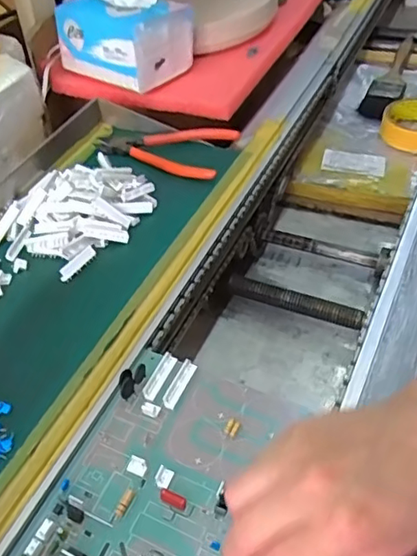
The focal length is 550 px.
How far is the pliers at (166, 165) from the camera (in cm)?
58.0
